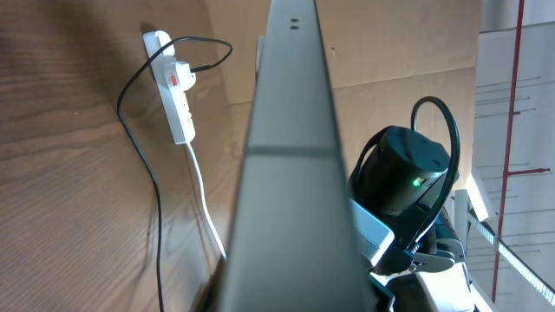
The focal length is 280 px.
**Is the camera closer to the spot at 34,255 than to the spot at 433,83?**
yep

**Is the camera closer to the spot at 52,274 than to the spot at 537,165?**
yep

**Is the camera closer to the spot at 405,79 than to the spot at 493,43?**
yep

